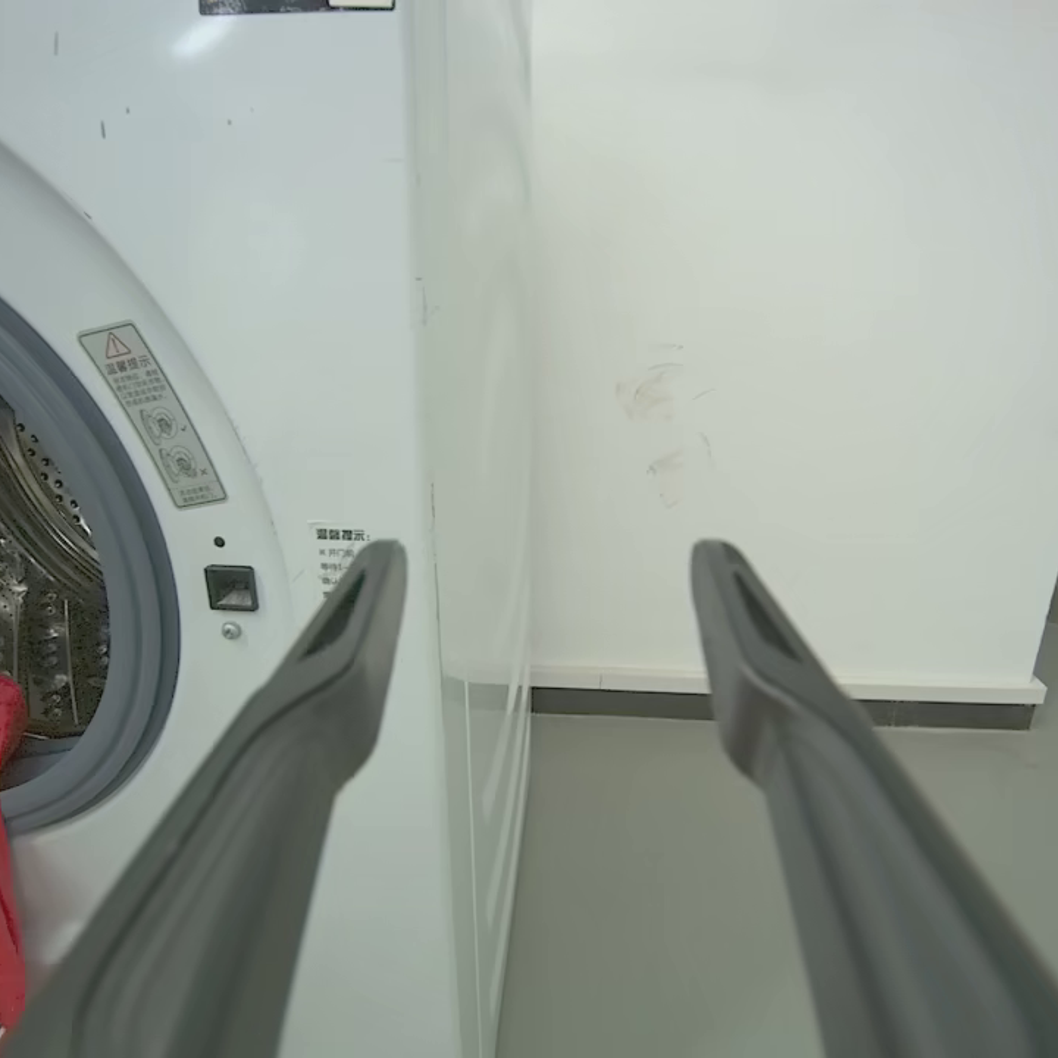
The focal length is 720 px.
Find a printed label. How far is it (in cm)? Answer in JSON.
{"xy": [113, 343], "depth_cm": 29.9}
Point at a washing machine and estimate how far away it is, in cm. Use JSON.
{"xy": [68, 259], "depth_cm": 28.5}
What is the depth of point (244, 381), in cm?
27.9
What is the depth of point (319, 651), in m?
0.088
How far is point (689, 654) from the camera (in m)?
1.011
